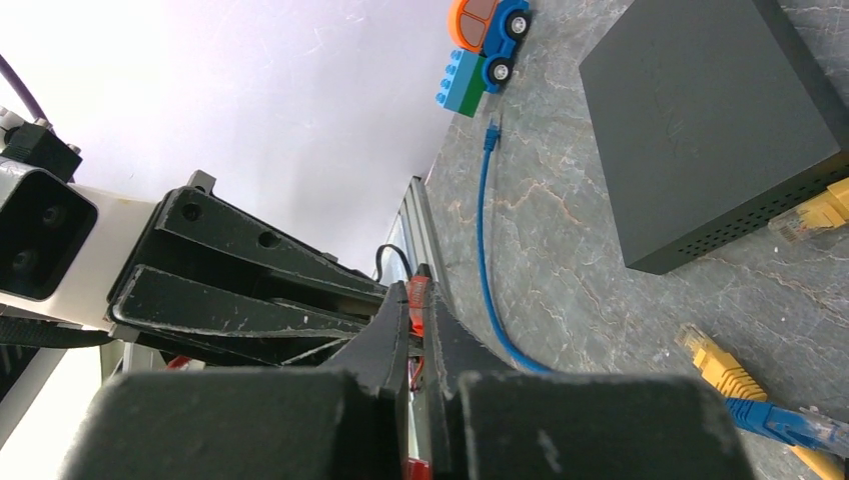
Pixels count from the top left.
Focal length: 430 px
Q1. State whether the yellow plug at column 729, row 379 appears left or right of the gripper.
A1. Right

